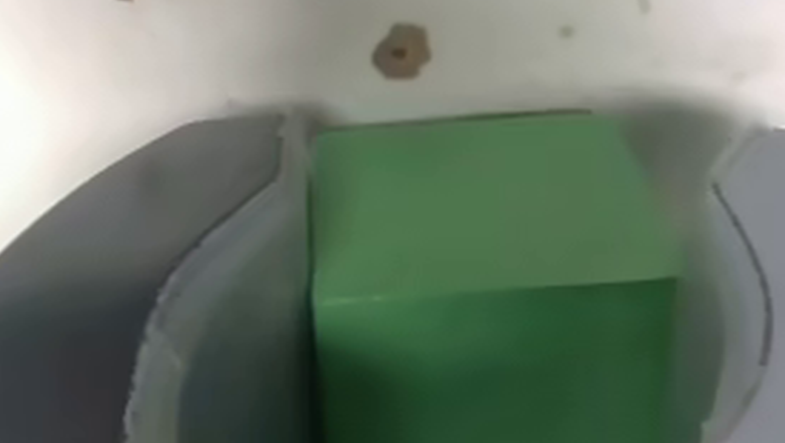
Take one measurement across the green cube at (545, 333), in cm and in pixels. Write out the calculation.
Physical size ≈ 3.7 cm
Edge pixels: (315, 348), (671, 326)
Apparent size = √((671 − 315)² + (348 − 326)²) = 357 px
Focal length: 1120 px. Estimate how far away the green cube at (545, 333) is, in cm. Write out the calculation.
Depth = focal length × physical size ÷ apparent size = 1120 × 3.7 ÷ 357 = 11.6 cm
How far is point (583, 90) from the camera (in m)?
0.154
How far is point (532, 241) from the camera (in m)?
0.120
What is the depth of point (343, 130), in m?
0.154
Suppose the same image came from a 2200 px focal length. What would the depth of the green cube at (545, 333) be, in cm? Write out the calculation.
Depth = focal length × physical size ÷ apparent size = 2200 × 3.7 ÷ 357 = 22.8 cm
